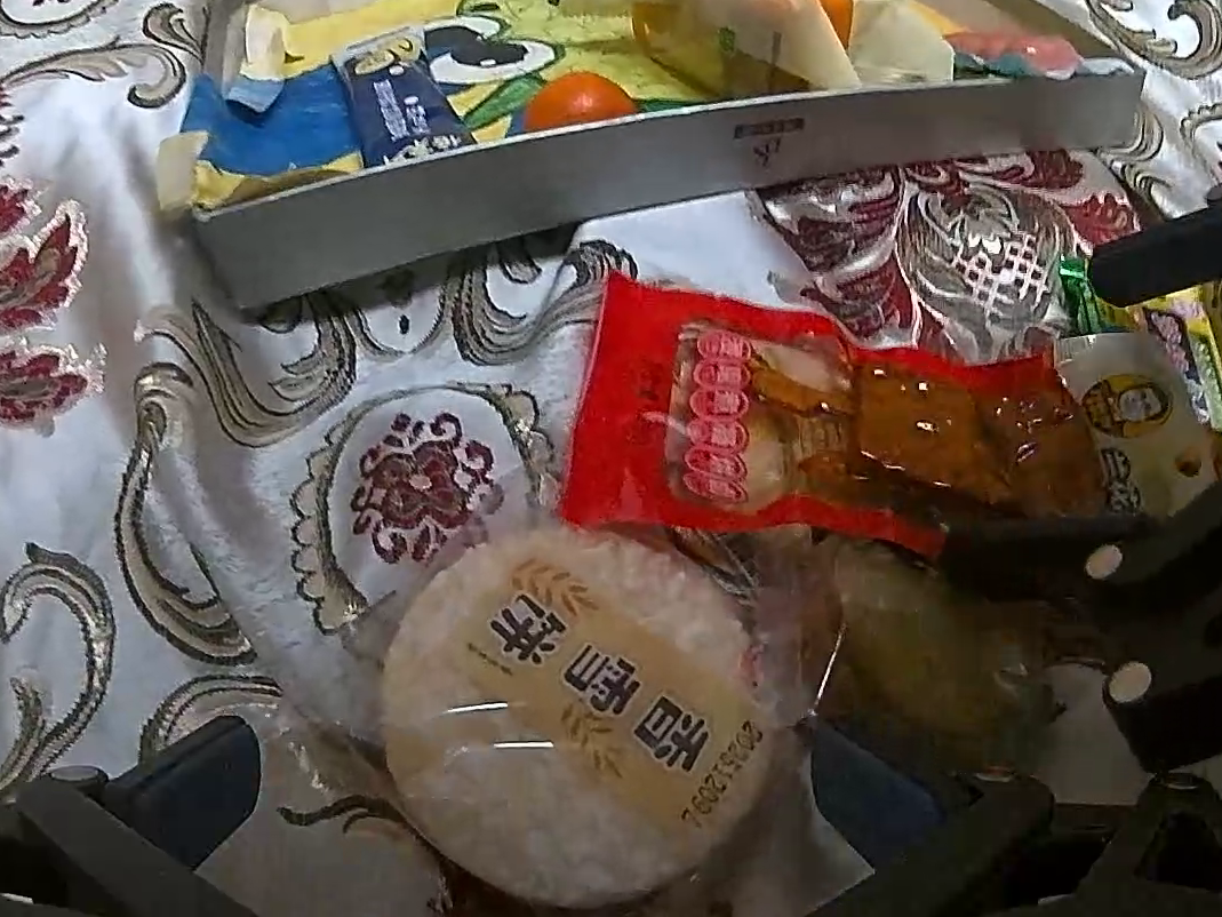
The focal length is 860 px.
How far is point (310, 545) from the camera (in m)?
0.178
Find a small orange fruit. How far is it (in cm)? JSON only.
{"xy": [582, 98], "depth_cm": 22.9}
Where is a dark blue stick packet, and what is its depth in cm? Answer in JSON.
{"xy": [401, 103], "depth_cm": 27.5}
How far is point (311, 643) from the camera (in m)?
0.162
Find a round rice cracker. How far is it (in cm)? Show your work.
Pixel: (577, 720)
Edge pixels: (503, 534), (645, 893)
Size in pixels = sqrt((645 - 503)**2 + (893 - 534)**2) = 386 px
Physical size ~ 6.9 cm
Depth = focal length * physical size / size in pixels = 860 * 6.9 / 386 = 15.4 cm
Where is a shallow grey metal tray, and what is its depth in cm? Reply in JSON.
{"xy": [639, 189], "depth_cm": 23.7}
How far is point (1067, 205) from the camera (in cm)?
24.1
